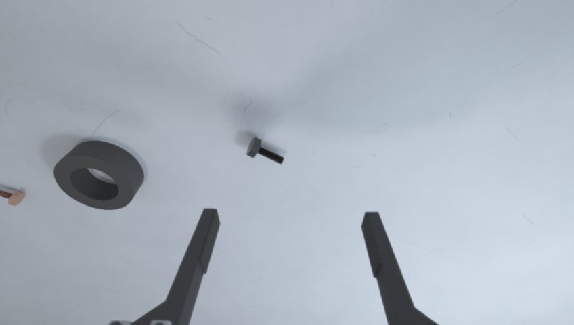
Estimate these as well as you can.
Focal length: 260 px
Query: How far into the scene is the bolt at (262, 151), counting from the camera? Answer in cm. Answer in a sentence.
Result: I'd say 18.7 centimeters.
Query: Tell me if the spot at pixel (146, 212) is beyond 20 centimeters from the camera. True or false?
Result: True
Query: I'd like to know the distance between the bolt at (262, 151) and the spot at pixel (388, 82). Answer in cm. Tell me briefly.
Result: Roughly 9.5 centimeters in a straight line.
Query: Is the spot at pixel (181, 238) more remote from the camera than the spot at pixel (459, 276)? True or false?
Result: False
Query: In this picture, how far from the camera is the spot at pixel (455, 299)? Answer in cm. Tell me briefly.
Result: 34.8 centimeters from the camera.
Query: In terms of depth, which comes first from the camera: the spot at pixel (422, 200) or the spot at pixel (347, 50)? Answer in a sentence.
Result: The spot at pixel (347, 50) is nearer.
